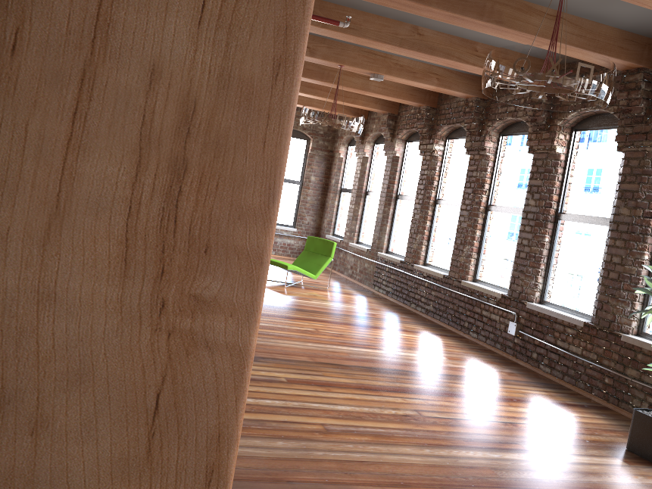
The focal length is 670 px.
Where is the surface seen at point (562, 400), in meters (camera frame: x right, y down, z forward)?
(2.16, 1.42, 6.22)

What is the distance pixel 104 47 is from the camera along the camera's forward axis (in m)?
0.60

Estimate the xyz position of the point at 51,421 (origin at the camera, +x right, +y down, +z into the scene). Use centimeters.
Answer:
(-26, 16, 63)

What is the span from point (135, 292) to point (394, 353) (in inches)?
256

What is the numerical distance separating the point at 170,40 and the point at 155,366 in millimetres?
312

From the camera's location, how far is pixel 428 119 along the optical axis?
33.8 feet

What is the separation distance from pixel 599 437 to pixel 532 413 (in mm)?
535

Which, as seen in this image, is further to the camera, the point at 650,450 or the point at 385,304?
the point at 385,304

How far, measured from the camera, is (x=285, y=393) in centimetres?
493

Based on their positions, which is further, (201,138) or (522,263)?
(522,263)

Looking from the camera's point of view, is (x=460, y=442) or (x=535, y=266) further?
(x=535, y=266)

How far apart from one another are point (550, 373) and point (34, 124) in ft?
23.4

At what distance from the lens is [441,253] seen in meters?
9.96

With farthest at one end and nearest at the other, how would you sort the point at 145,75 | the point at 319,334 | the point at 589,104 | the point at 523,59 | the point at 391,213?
the point at 391,213
the point at 319,334
the point at 589,104
the point at 523,59
the point at 145,75

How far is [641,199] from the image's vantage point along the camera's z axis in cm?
624

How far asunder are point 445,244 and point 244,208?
9.40m

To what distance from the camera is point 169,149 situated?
631 mm

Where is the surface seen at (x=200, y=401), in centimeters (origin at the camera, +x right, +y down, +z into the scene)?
(-12, 16, 67)

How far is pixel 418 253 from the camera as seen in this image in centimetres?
1042

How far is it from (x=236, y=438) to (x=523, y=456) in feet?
13.8

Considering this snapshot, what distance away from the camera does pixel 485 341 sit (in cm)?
830

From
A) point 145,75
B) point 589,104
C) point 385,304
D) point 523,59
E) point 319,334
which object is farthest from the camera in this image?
point 385,304

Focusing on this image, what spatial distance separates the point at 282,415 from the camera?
444cm
